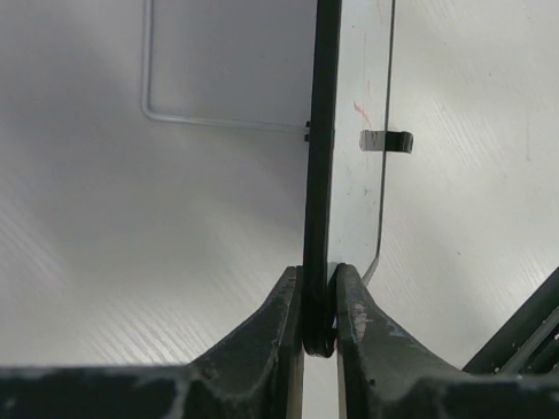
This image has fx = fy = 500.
Guess how far the point at (41, 145) is from the lens. In centimetres, please. A rough figure will do.
Answer: ~27 cm.
Which object, the point at (186, 247) or the point at (507, 209), has more distance to the camera?
Answer: The point at (507, 209).
How far off is the point at (41, 145) from the point at (553, 330)? In centimetres, please. A rough figure will do.
Answer: ~41 cm.
ok so the point at (21, 361) and the point at (553, 330), which one is further away from the camera in this shot
Answer: The point at (553, 330).
